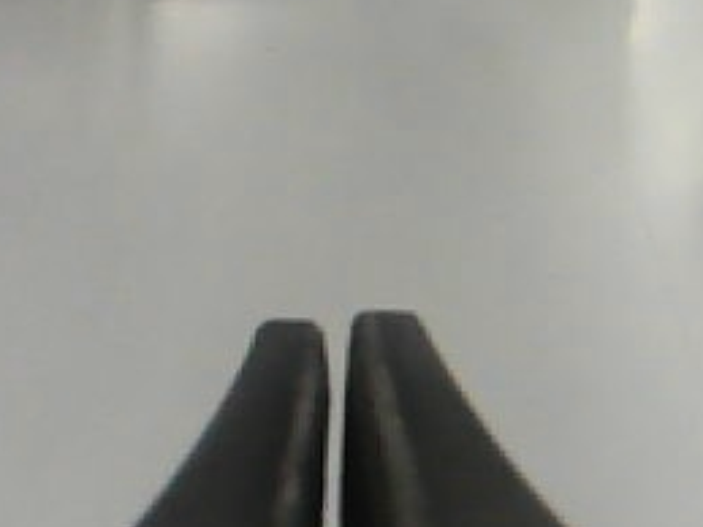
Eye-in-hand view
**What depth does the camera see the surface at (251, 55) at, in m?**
2.242 metres.

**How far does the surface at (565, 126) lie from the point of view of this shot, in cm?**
204.8 centimetres.

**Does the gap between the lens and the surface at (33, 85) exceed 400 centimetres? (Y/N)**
N.

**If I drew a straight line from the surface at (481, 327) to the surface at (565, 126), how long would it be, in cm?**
52.2 centimetres.

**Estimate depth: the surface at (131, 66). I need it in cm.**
219.6 centimetres.

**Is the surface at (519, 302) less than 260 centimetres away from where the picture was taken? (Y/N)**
Y.

